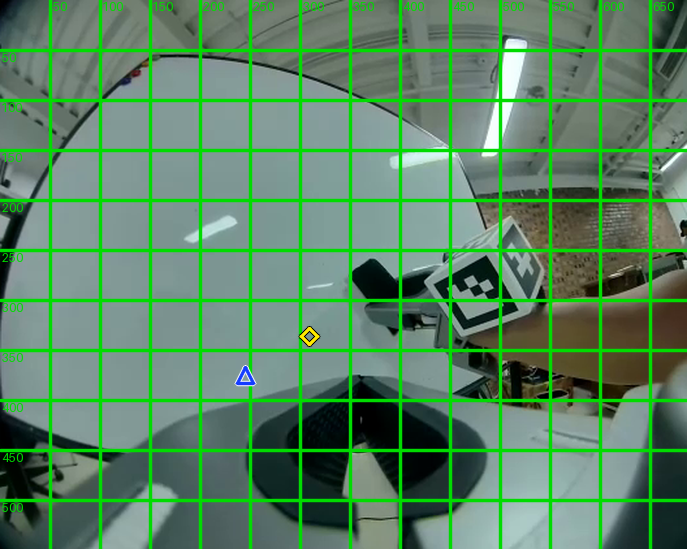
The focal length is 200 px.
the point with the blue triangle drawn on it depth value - 0.214 meters
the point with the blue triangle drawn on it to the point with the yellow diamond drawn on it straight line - 0.097 meters
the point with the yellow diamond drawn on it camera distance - 0.263 meters
